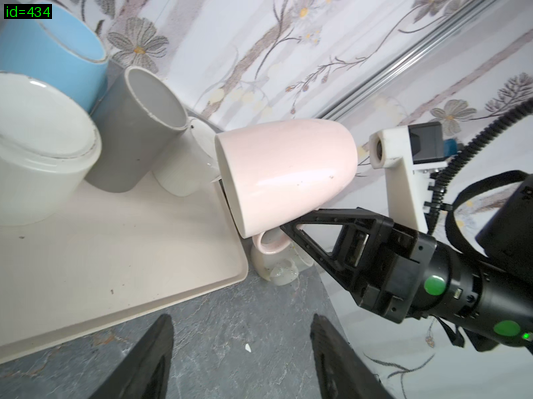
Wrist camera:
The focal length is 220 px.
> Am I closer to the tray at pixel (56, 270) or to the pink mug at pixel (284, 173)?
the pink mug
